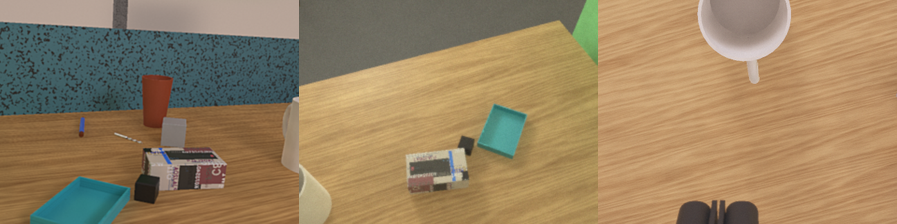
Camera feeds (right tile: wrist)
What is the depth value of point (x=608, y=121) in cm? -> 57.0
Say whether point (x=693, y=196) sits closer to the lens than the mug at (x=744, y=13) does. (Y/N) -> N
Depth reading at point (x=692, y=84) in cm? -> 55.3
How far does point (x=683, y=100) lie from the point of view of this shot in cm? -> 56.0
